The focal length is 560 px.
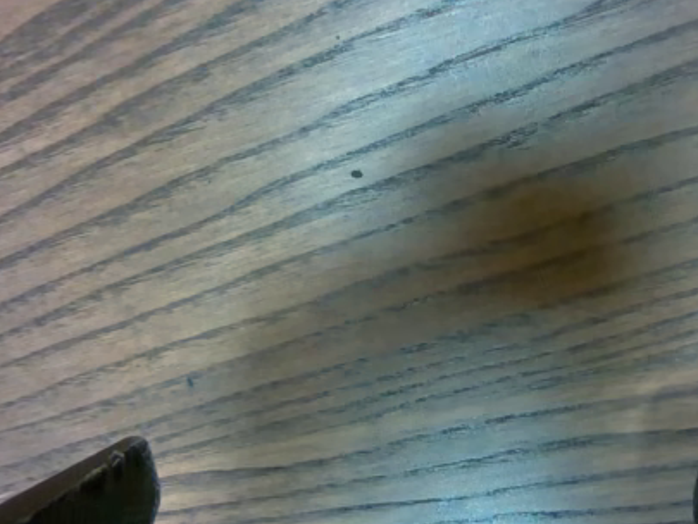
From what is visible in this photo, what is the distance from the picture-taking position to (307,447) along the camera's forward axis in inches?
5.44

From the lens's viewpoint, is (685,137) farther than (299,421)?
No

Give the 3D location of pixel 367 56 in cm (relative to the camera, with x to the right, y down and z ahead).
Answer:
(0.4, -4.3, 11.8)

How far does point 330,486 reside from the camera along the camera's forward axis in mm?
139

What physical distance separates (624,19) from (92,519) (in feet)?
0.409

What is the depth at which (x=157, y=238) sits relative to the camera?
137 mm

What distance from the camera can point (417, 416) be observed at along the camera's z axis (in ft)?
0.426

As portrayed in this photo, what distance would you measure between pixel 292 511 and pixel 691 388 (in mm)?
100

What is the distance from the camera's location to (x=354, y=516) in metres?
0.139

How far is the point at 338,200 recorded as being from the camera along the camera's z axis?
125 millimetres

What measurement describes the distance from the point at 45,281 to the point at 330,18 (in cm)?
9.4

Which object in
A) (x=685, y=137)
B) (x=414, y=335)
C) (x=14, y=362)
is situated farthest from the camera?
(x=14, y=362)

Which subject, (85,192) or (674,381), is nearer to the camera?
(674,381)

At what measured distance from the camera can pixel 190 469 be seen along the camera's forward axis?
0.147 m

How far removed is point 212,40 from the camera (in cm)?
12.5

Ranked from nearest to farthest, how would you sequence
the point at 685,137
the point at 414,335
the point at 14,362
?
the point at 685,137
the point at 414,335
the point at 14,362

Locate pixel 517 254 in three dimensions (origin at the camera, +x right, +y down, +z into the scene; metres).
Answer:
(0.037, -0.002, 0.117)

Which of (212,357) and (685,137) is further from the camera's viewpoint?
(212,357)

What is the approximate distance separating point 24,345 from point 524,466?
12.8cm

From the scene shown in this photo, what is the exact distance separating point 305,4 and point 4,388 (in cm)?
12.3

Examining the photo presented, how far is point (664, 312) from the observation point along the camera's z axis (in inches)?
4.40

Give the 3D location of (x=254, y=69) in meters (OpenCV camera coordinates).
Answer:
(-0.020, -0.042, 0.124)

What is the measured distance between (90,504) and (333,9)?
99 mm
